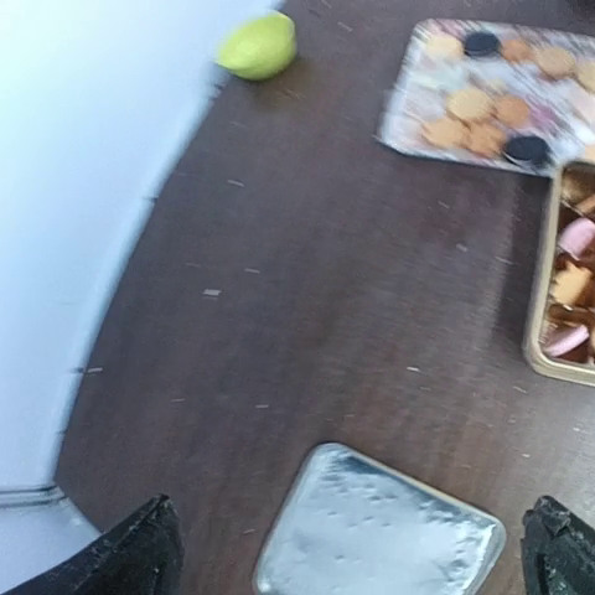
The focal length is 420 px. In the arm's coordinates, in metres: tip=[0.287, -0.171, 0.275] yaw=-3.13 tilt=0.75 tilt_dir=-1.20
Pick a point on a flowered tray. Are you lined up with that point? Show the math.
Flowered tray: pixel (573, 118)
Going straight down, the gripper lands at: (448, 449)
Error right in the image ≈ 0.161 m
Error up in the image ≈ 0.320 m
Image right, in the arm's axes = (cos(yaw), sin(yaw)) = (cos(-3.13), sin(-3.13)) = (-1.000, -0.012)
Image up, in the arm's axes = (-sin(yaw), cos(yaw)) = (0.012, -1.000)
Move = error right · image right + error up · image up = 0.161 · (-1.000, -0.012) + 0.320 · (0.012, -1.000) = (-0.157, -0.322) m
Goal = tip + move = (0.287, -0.171) + (-0.157, -0.322) = (0.130, -0.493) m
Distance to move = √((-0.157)² + (-0.322)²) = 0.358 m
Lined up (within 0.02 m)? 0.358 ≥ 0.02, so no
